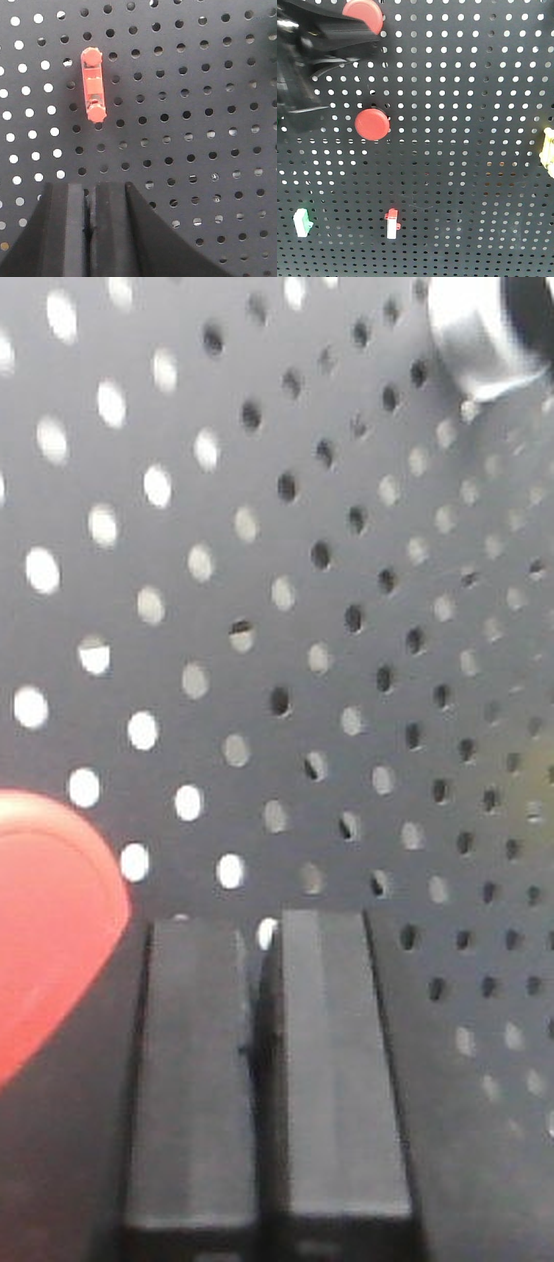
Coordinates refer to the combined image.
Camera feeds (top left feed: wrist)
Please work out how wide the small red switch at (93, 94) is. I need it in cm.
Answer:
1.3 cm.
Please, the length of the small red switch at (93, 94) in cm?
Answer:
4.9 cm.
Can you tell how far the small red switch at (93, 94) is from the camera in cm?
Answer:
23.5 cm.
